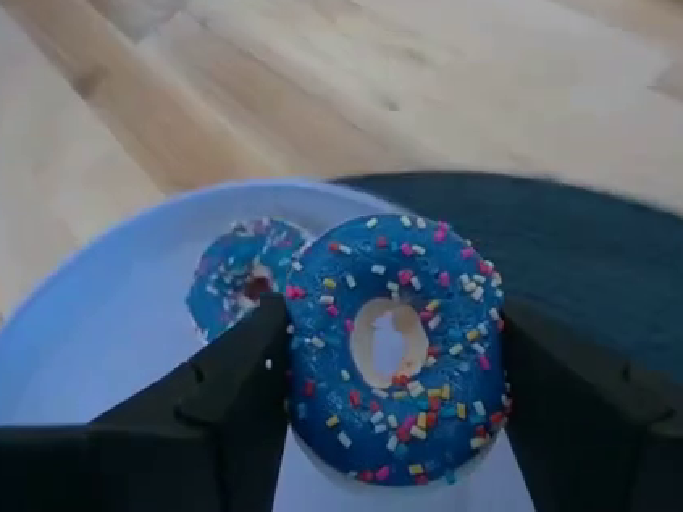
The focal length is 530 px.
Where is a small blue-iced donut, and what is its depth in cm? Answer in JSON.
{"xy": [396, 425], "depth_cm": 8.1}
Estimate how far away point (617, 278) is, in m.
0.154
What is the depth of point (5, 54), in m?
0.334
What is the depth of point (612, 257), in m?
0.157
